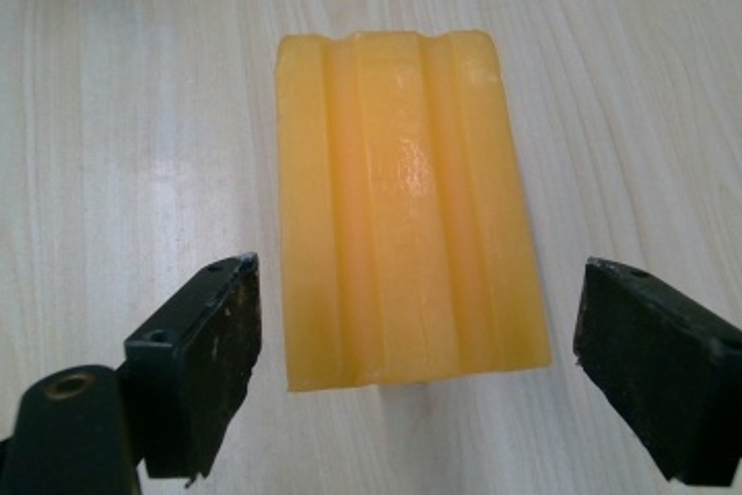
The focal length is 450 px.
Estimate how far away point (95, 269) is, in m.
0.207
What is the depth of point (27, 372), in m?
0.194
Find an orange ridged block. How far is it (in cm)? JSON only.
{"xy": [409, 279], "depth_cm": 12.3}
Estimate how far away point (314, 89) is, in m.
0.133
